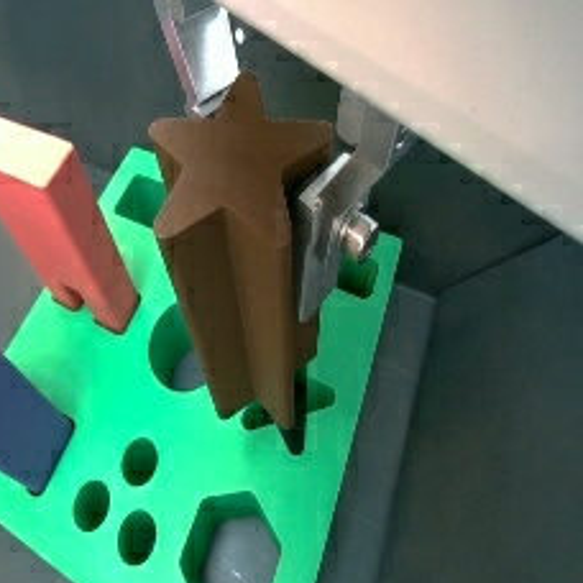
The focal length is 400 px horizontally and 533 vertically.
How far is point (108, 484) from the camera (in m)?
0.230
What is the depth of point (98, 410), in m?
0.249
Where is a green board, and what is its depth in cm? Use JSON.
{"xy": [131, 512], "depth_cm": 22.3}
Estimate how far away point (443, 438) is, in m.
0.245
